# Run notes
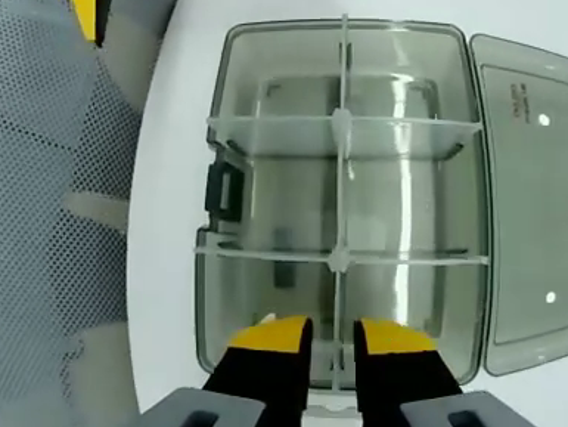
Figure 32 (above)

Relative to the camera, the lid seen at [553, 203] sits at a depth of 11.1 centimeters.
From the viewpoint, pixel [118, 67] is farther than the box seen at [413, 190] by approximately 5.2 centimeters.
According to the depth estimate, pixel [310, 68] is 16.4 centimeters from the camera.
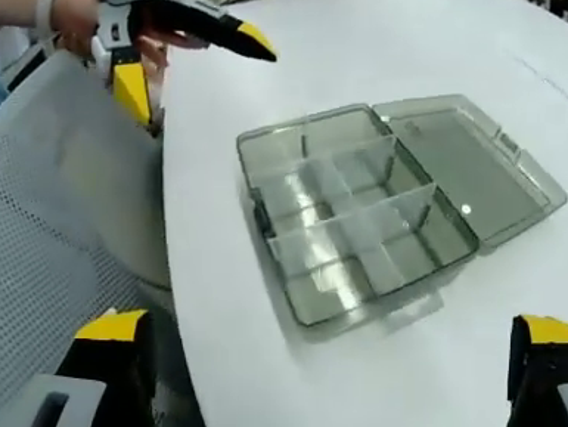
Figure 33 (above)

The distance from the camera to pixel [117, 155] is 27.6 centimeters.
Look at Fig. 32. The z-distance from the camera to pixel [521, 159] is 11.5 centimeters.
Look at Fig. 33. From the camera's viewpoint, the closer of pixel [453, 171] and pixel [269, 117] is pixel [453, 171].
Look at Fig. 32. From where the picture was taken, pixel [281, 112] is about 17.0 centimeters away.
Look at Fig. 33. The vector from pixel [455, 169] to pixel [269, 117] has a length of 20.1 centimeters.
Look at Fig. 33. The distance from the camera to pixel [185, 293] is 21.7 centimeters.
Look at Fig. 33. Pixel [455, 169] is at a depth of 21.8 centimeters.
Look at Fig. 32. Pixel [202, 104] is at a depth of 18.4 centimeters.
